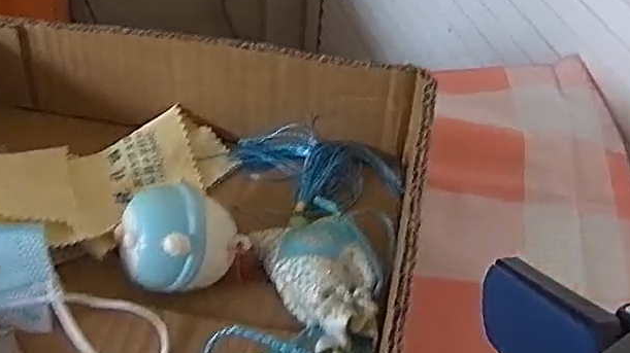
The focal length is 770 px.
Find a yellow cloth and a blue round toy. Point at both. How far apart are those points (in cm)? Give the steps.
Yellow cloth: pixel (80, 180), depth ~ 37.2 cm
Blue round toy: pixel (175, 234), depth ~ 29.7 cm
Offset across the image ~ 5.4 cm
Depth offset = 37.2 - 29.7 = 7.5 cm
Straight-line distance = sqrt(offset across the image**2 + depth offset**2) = sqrt(5.4**2 + 7.5**2) = 9.2 cm
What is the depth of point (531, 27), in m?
0.54
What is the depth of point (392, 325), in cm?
23.7
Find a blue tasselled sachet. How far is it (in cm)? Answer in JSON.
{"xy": [328, 273], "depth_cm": 29.6}
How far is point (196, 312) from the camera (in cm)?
31.3
